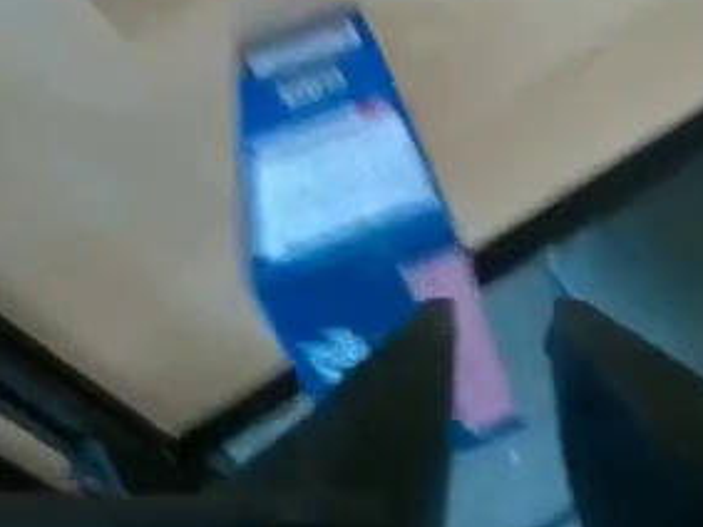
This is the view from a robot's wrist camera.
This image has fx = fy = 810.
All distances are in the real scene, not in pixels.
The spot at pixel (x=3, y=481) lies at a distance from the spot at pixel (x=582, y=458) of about 12.0 inches.
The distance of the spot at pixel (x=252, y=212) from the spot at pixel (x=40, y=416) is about 7.1 inches.
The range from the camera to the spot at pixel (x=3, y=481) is 13.3 inches.
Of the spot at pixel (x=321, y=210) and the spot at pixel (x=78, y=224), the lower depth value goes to the spot at pixel (x=321, y=210).
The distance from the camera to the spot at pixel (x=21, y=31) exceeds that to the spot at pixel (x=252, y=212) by 2.4 inches.
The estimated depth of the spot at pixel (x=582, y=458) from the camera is 3.4 inches.
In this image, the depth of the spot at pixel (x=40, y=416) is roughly 12.7 inches.
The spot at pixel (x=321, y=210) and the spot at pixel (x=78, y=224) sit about 5.7 inches from each other.
